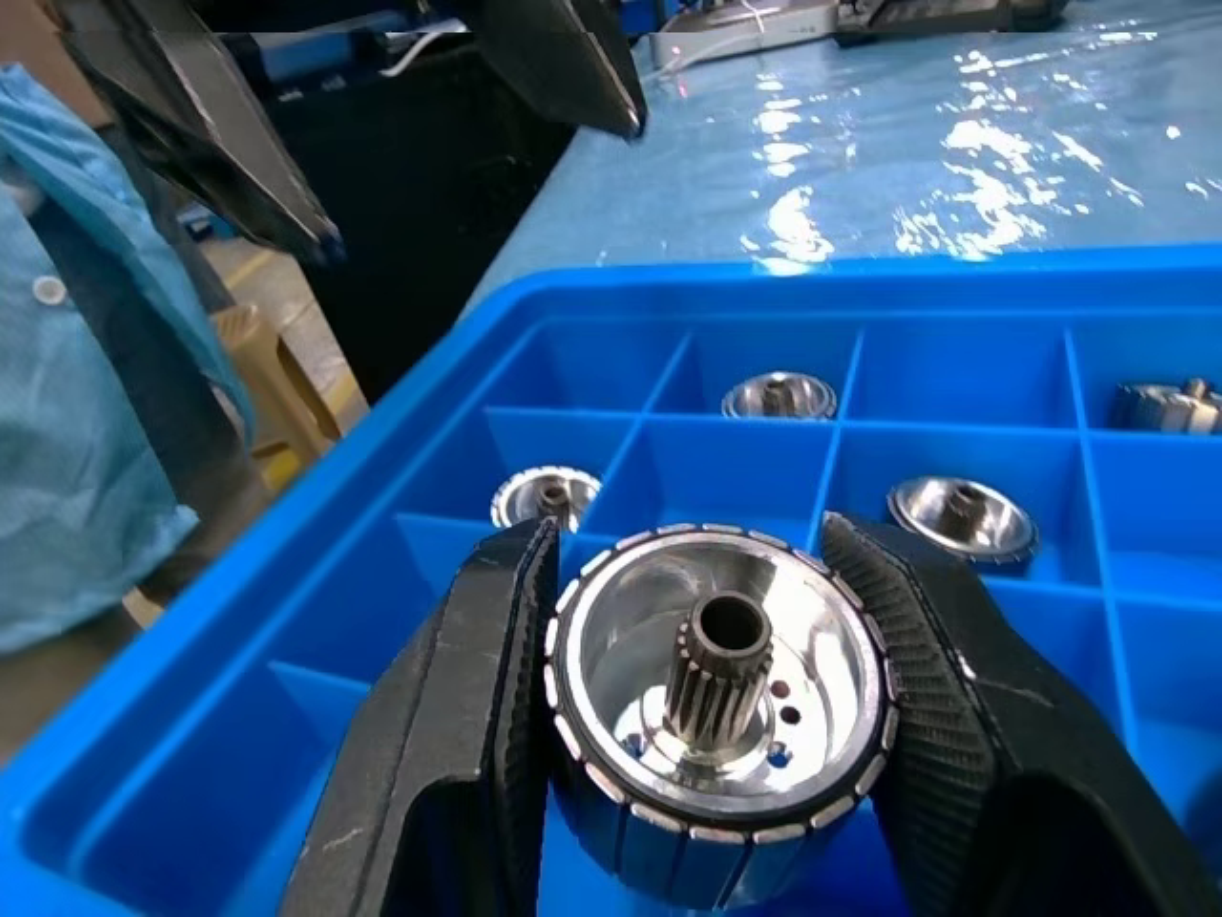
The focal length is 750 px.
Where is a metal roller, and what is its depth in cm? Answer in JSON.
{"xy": [718, 686], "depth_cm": 7.1}
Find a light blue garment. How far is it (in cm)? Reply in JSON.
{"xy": [90, 514], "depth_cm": 49.1}
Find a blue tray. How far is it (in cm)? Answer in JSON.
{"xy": [163, 801], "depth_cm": 14.4}
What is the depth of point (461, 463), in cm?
22.5
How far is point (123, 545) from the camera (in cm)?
51.6
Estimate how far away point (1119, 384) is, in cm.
20.1
